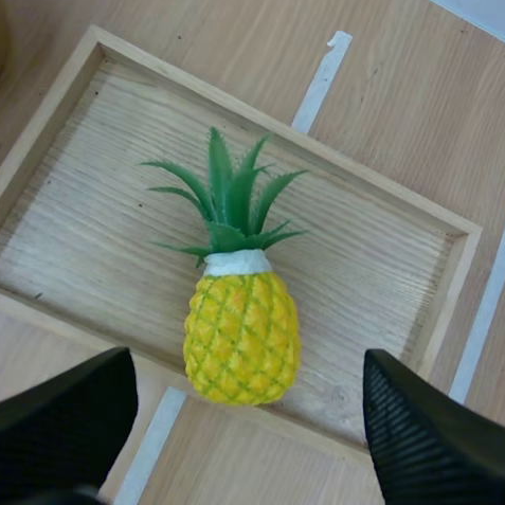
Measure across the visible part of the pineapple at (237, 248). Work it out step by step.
Actual span ≈ 12.9 cm
Endpoints: (216, 130), (266, 402)
Span in the image = √((266 − 216)² + (402 − 130)²) = 277 px
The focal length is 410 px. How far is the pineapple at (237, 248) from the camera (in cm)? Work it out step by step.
Distance = focal length × actual span / span in the image = 410 × 12.9 / 277 = 19.1 cm
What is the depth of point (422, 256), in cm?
26.6
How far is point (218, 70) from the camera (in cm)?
26.6
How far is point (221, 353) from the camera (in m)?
0.18
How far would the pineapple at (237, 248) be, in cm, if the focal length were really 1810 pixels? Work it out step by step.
Distance = focal length × actual span / span in the image = 1810 × 12.9 / 277 = 84.3 cm
